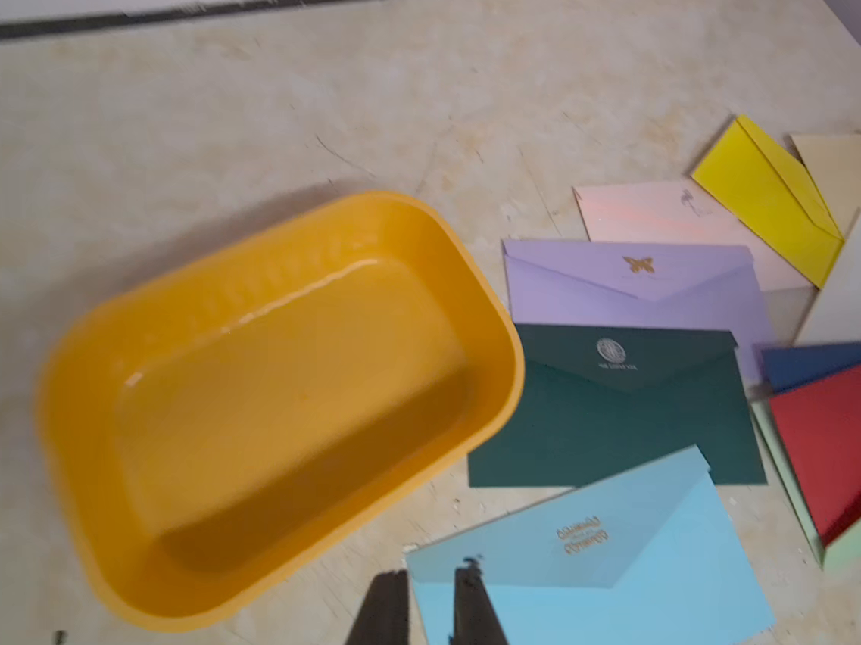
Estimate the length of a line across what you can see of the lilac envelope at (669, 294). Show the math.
Actual size ≈ 23.0 cm
Edges: (504, 252), (770, 320)
Size in the image = √((770 − 504)² + (320 − 252)²) = 275 px
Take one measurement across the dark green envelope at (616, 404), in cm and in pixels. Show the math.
Actual size ≈ 10.2 cm
Edges: (615, 328), (617, 473)
Size in the image = √((617 − 615)² + (473 − 328)²) = 145 px
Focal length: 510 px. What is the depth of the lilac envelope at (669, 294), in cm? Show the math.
Distance = focal length × actual size ÷ size in the image = 510 × 23.0 ÷ 275 = 42.7 cm
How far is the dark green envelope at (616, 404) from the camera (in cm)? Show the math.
Distance = focal length × actual size ÷ size in the image = 510 × 10.2 ÷ 145 = 35.9 cm
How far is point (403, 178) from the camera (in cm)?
41.7
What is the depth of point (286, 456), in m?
0.32
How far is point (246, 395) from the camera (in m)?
0.33
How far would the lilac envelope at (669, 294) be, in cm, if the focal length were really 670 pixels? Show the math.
Distance = focal length × actual size ÷ size in the image = 670 × 23.0 ÷ 275 = 56.0 cm
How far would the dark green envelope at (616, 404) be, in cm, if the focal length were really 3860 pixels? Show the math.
Distance = focal length × actual size ÷ size in the image = 3860 × 10.2 ÷ 145 = 271.5 cm
